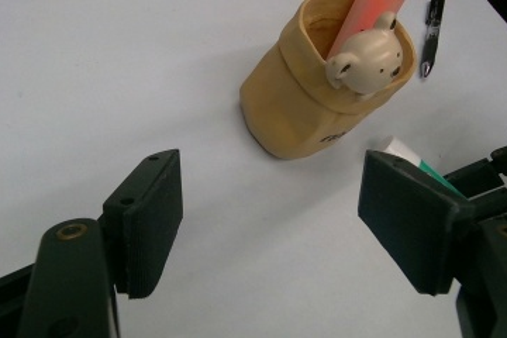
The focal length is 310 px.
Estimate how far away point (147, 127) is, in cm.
18.7
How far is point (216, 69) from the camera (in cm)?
22.1
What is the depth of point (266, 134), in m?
0.19
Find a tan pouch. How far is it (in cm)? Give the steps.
Position in the image: (302, 114)
Edges: (282, 32), (362, 118)
Size in the image = sqrt((362 - 282)^2 + (118 - 32)^2) = 117 px
Actual size ≈ 6.4 cm
Depth = focal length * actual size / size in the image = 310 * 6.4 / 117 = 17.0 cm
